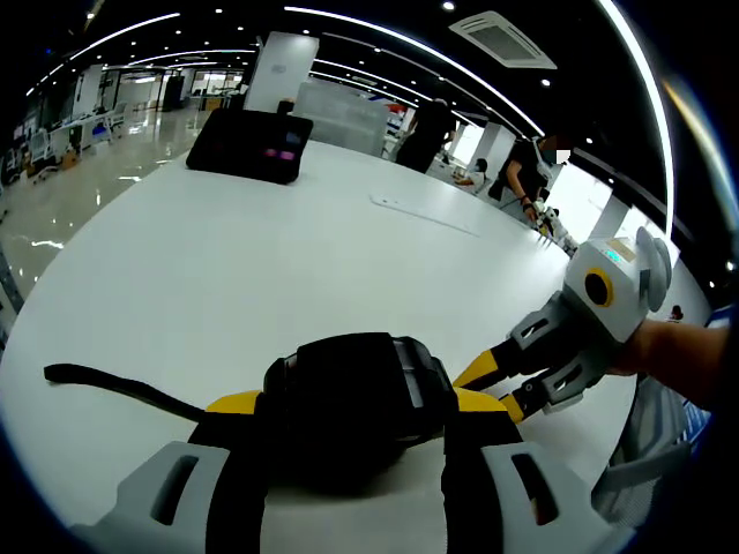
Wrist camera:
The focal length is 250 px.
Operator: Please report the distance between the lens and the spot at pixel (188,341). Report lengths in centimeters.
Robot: around 15.1 centimeters
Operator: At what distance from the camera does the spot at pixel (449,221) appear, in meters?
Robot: around 0.599 meters
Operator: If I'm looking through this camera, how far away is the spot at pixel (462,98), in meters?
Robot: around 4.608 meters
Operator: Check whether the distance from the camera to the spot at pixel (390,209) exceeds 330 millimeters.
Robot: yes
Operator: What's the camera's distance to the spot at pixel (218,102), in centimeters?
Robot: around 351.5 centimeters
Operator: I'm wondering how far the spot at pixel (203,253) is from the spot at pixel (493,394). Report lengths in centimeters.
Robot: around 34.0 centimeters
